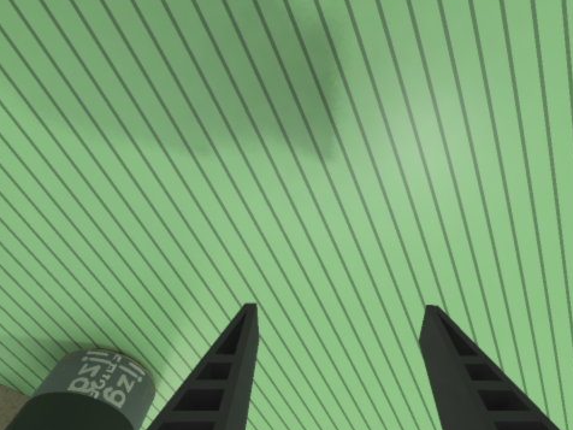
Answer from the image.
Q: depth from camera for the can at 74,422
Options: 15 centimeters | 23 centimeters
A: 23 centimeters
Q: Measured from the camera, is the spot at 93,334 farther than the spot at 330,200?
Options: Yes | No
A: Yes
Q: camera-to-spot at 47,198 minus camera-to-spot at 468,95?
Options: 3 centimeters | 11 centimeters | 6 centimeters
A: 6 centimeters
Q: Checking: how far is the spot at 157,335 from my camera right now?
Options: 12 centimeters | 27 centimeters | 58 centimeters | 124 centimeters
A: 27 centimeters
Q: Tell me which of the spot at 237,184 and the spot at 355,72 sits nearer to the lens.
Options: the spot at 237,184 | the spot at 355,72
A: the spot at 355,72
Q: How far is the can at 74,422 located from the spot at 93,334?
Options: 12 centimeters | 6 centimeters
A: 6 centimeters
